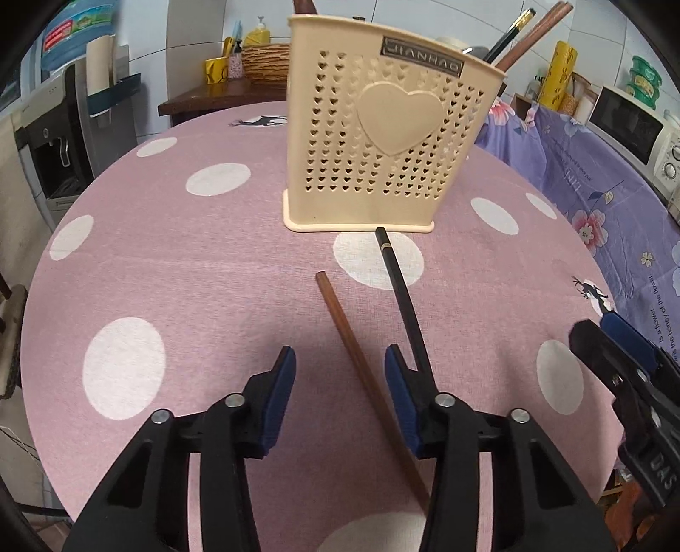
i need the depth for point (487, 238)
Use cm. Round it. 23 cm.
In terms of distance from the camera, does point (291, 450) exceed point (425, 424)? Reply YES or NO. YES.
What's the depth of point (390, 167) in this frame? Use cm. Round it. 16 cm.
